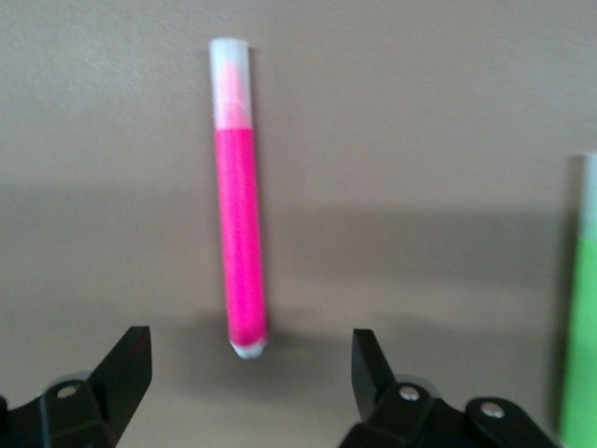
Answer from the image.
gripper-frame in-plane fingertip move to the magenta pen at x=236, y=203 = 0.8 cm left, then 5.4 cm up
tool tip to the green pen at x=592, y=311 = 13.9 cm
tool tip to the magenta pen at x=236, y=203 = 5.7 cm
